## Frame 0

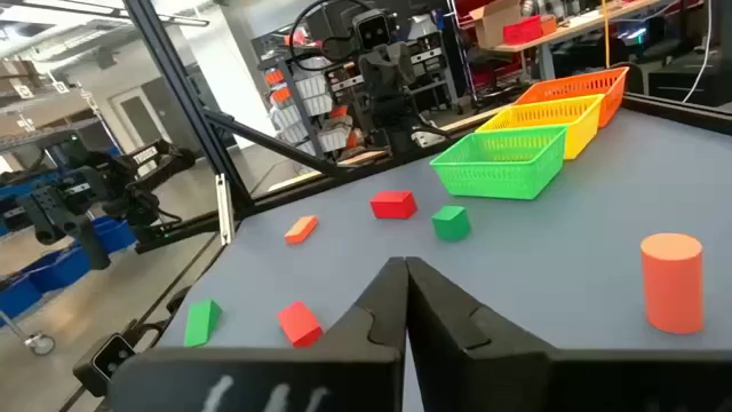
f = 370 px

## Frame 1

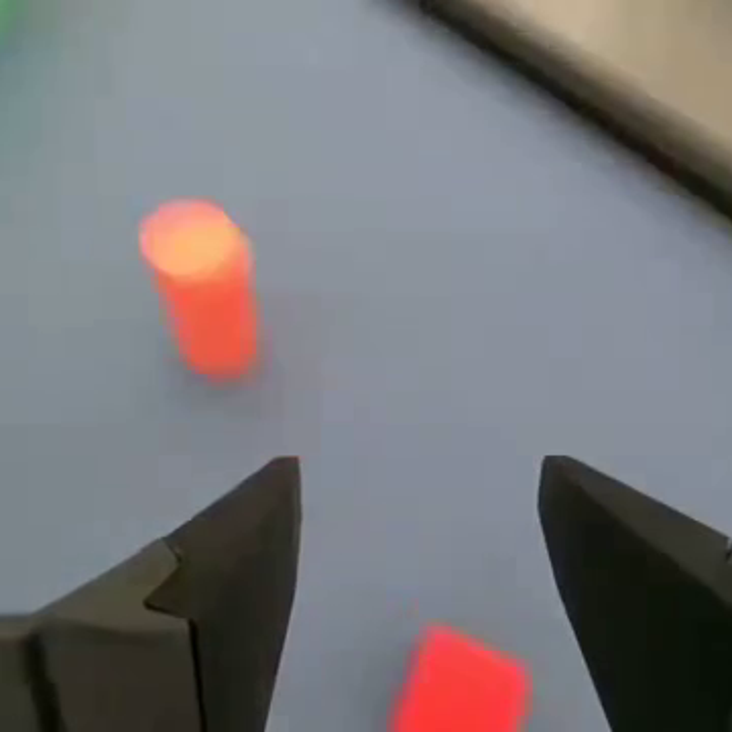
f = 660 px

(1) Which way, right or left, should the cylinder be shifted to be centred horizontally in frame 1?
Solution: Right.
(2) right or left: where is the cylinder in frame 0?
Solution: Right.
